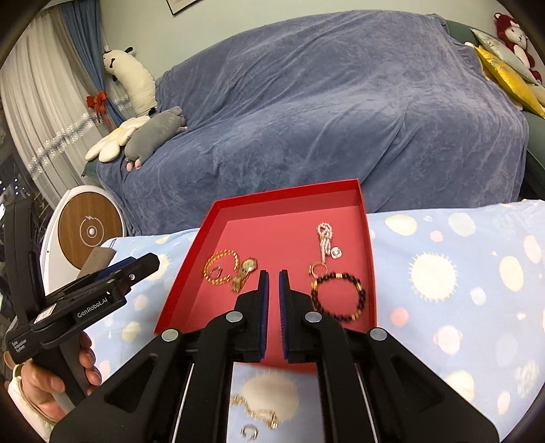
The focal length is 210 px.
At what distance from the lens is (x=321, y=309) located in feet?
0.687

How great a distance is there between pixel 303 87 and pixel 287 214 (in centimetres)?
78.7

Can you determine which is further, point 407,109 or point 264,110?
point 264,110

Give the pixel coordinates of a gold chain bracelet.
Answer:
[220, 268]

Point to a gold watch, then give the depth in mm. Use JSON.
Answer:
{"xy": [245, 270], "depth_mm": 282}

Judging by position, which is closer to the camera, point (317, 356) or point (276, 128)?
point (317, 356)

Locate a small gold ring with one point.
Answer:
(316, 269)

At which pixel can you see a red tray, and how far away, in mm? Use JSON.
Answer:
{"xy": [191, 290], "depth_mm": 274}

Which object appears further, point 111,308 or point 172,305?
point 172,305

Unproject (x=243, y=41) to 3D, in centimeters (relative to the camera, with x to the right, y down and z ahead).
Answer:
(-17.4, -108.1, 91.0)

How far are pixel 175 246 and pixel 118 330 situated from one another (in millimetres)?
206

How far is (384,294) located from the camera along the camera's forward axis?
0.657 feet

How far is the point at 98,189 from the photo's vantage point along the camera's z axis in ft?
2.940

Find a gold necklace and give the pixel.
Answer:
(255, 412)

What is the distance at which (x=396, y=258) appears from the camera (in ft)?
0.740

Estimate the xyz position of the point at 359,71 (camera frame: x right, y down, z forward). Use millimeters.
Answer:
(399, -693, 723)

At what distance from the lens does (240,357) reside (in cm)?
6.8

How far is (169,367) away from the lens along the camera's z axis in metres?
0.050

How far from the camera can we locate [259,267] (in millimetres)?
286

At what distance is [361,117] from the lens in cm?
56.7

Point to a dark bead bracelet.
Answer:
(338, 294)

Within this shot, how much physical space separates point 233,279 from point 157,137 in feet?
3.519

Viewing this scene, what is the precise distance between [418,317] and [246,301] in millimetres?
192
